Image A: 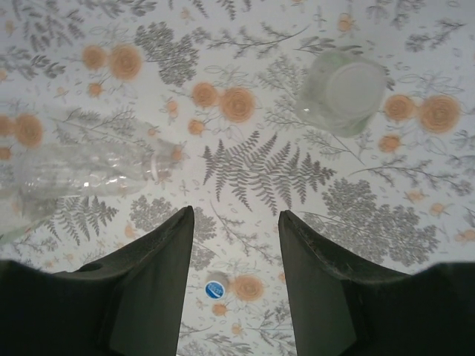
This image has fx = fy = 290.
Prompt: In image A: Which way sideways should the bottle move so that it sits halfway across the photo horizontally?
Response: right

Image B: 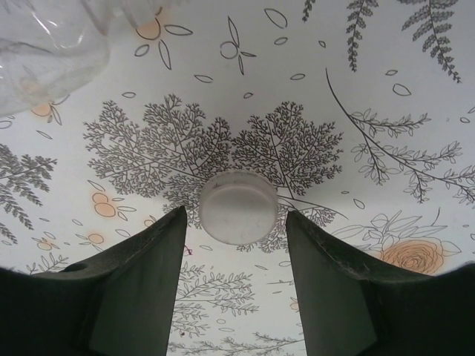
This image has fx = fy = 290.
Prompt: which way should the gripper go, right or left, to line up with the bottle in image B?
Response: left

